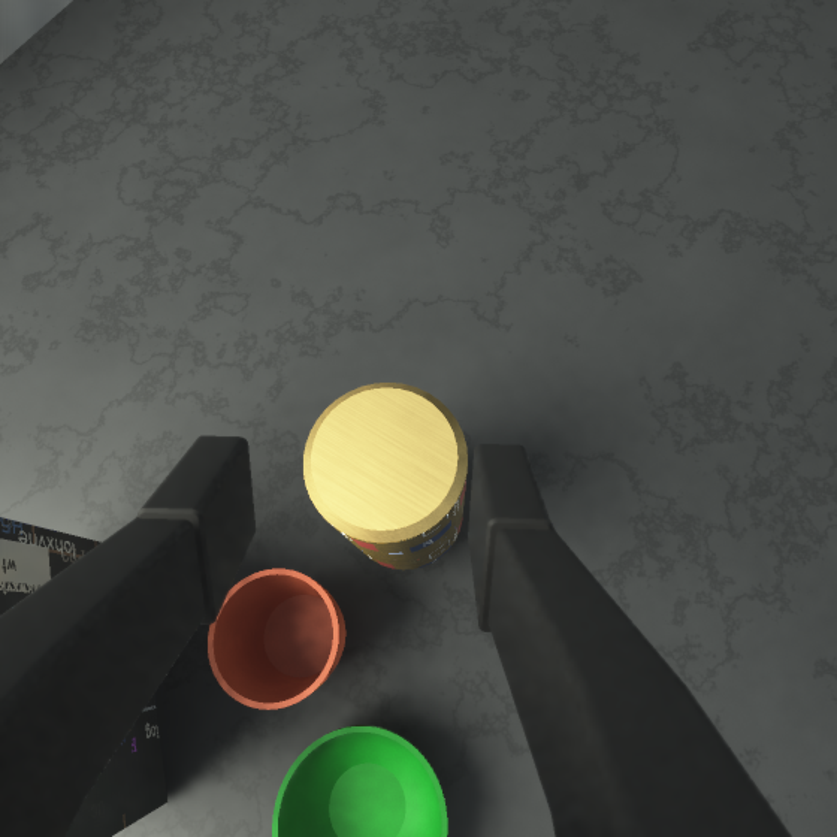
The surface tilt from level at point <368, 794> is 0 deg.
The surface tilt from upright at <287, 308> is 90 deg.
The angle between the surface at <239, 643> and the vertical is 7 deg.
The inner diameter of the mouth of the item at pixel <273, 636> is 55 millimeters.
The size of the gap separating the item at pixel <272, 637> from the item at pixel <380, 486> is 24 millimeters.
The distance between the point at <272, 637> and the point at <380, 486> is 148 millimeters.
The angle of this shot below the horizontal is 71 deg.
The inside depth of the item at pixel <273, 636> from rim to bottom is 57 millimeters.
